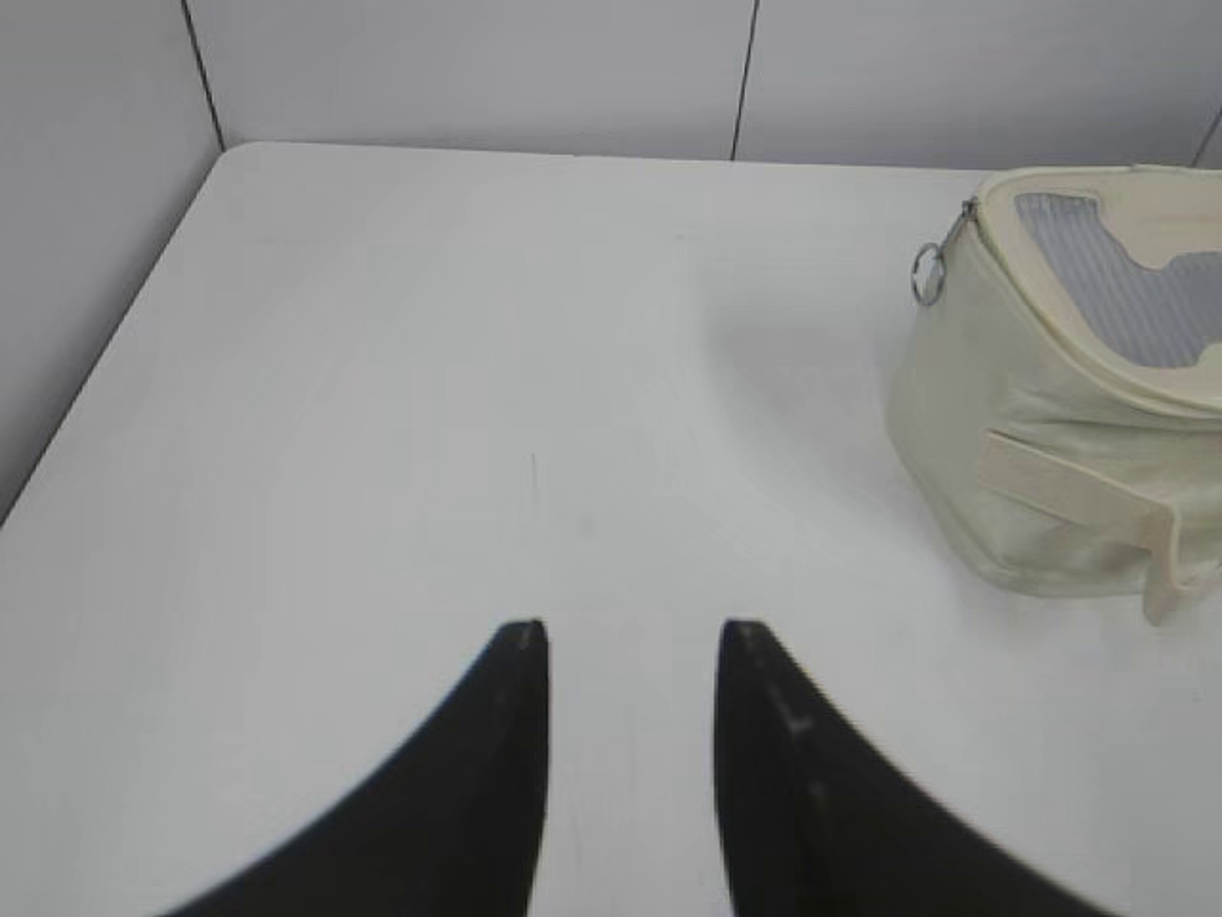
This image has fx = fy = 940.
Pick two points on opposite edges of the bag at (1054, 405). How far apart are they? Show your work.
Actual size ~ 19.8 cm
Endpoints: (1054, 170), (1054, 595)
Size in the image = 595 - 170 = 425 px
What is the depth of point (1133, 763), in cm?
39.1
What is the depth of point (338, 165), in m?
0.699
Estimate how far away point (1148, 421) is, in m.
0.359
